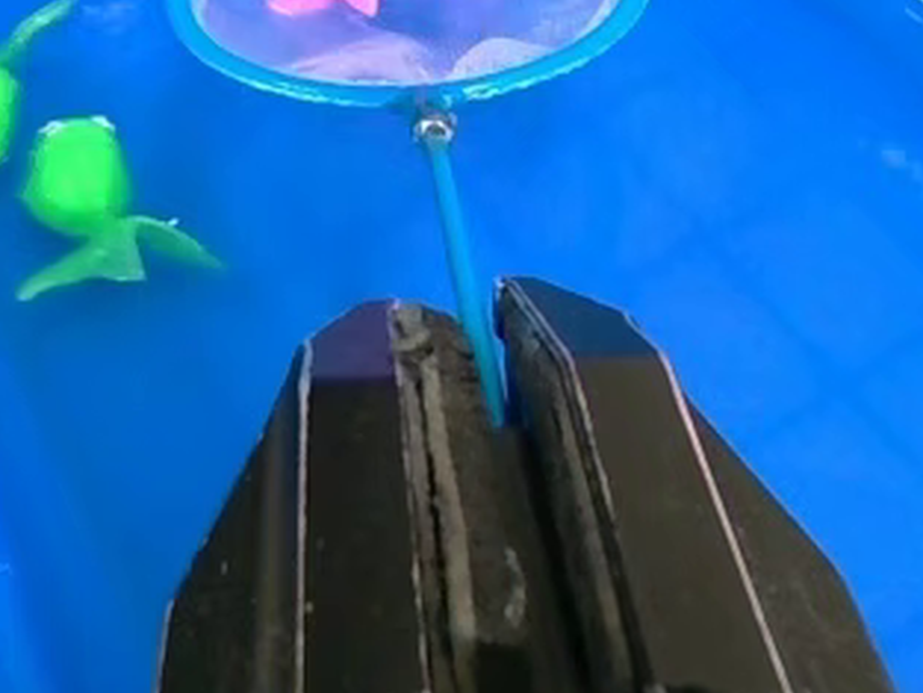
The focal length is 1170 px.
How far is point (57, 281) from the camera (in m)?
0.200
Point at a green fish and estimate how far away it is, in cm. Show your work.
Pixel: (75, 193)
Endpoints: (92, 118), (119, 281)
Span in pixels = √((119 - 92)² + (281 - 118)²) = 165 px
Physical span ≈ 3.0 cm
Distance = focal length · physical span / span in pixels = 1170 · 3.0 / 165 = 21.3 cm
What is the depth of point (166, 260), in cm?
20.7
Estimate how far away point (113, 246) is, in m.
0.204
